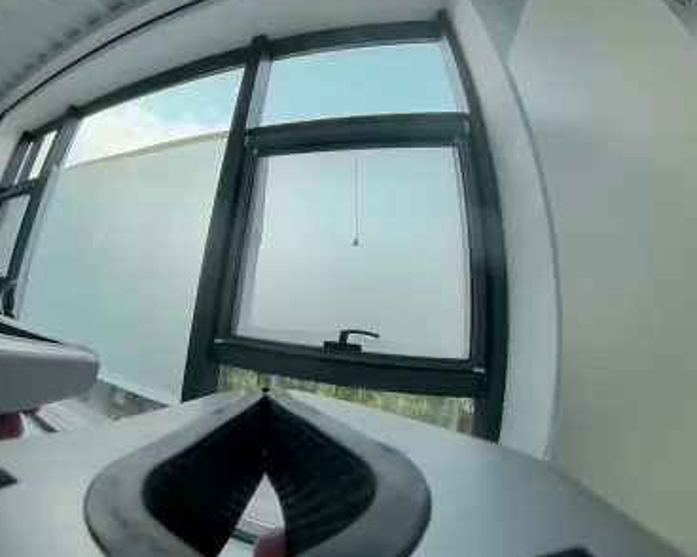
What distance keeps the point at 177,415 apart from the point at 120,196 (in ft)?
5.16

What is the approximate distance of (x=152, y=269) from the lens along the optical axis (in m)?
1.01

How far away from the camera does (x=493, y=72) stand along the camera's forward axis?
0.75 meters

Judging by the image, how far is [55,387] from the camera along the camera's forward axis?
2.86 inches

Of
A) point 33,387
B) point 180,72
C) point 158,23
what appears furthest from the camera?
point 180,72

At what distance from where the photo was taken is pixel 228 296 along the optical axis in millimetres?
909

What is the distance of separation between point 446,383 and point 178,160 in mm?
1405

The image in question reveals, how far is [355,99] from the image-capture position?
3.671 ft

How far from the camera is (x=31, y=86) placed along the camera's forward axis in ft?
3.23

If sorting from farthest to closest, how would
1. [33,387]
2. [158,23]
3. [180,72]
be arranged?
[180,72]
[158,23]
[33,387]

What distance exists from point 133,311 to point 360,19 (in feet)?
5.73

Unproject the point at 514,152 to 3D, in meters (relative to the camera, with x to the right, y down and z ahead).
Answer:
(0.466, -0.323, 0.725)

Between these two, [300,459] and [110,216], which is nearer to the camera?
[300,459]

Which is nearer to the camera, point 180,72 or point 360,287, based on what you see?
point 360,287

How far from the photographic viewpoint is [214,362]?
0.89m

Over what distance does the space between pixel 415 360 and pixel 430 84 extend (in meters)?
1.11

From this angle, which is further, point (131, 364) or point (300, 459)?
point (131, 364)

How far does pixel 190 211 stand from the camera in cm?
104.6

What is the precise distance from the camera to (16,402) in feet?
0.19

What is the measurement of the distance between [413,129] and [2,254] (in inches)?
108.72

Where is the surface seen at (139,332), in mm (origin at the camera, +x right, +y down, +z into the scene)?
(-848, 250, 971)

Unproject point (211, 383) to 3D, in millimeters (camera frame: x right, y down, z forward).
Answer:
(-451, 375, 880)

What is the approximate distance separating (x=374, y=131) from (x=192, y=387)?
3.546 feet
